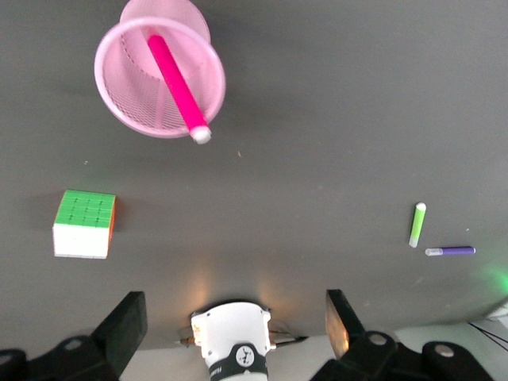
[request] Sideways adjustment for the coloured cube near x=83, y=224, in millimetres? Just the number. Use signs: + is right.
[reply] -199
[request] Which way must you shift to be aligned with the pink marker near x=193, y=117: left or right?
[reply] left
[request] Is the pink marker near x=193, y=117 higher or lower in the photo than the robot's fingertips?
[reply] higher
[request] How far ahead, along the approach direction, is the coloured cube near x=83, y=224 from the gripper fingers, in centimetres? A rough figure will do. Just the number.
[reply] 21
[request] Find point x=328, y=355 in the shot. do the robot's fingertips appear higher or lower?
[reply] higher
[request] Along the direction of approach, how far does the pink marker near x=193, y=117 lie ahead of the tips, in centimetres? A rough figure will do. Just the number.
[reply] 8
